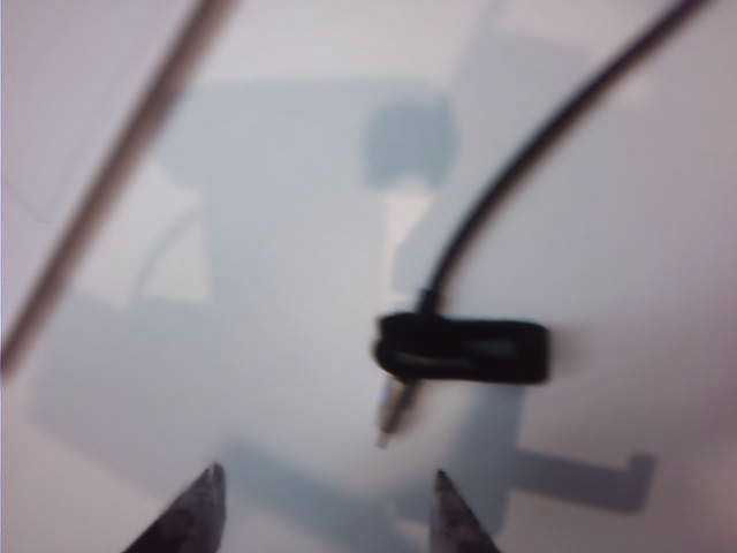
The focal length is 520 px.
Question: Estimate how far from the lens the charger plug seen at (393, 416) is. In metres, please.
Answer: Looks like 0.158 metres.

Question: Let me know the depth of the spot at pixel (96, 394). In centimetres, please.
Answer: Roughly 20.6 centimetres from the viewpoint.

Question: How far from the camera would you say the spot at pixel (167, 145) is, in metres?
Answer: Looks like 0.164 metres.

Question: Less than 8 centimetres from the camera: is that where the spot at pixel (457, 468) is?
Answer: Nope

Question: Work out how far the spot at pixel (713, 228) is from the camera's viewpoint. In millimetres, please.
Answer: 118 millimetres or so.

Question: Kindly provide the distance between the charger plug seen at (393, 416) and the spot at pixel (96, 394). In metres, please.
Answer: Estimated: 0.125 metres.

